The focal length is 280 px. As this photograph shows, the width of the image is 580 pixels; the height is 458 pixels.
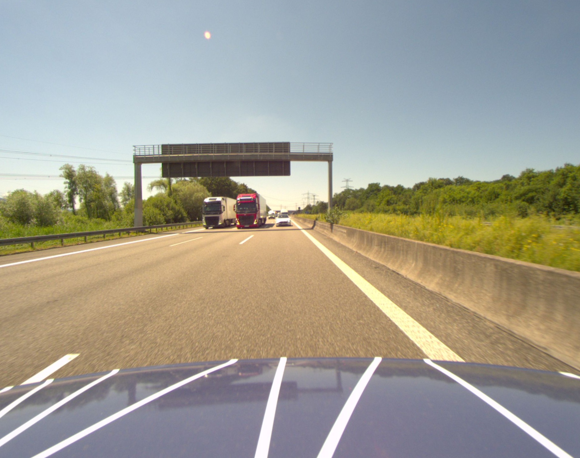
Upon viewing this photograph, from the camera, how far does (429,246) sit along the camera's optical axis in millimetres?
6365

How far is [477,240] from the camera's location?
506cm

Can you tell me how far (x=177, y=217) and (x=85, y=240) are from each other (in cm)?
2745

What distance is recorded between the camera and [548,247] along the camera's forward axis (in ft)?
15.6

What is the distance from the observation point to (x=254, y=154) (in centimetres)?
2782

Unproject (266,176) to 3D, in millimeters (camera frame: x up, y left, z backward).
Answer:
(5540, 2573, -28988)

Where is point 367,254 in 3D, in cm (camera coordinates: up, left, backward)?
(-84, -254, -939)

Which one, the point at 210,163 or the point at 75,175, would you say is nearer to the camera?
the point at 210,163

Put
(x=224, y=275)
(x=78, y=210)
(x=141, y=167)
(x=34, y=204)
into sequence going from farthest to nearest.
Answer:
(x=78, y=210) → (x=34, y=204) → (x=141, y=167) → (x=224, y=275)

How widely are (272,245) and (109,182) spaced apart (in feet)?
235

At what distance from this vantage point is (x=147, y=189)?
2438 inches

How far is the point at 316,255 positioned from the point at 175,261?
526 centimetres

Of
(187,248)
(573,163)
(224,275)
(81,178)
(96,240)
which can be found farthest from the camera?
(573,163)

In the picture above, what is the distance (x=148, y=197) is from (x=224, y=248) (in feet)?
121

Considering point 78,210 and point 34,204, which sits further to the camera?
point 78,210

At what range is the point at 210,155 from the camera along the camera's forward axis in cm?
2755

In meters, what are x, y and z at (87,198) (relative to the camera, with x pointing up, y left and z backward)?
(6.56, 43.04, -57.87)

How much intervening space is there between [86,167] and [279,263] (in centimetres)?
6763

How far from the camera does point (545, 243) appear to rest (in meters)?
4.67

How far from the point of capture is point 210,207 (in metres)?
34.9

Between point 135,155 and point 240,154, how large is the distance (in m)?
10.5

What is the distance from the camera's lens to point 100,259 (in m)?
11.6

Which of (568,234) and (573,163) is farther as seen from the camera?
(573,163)
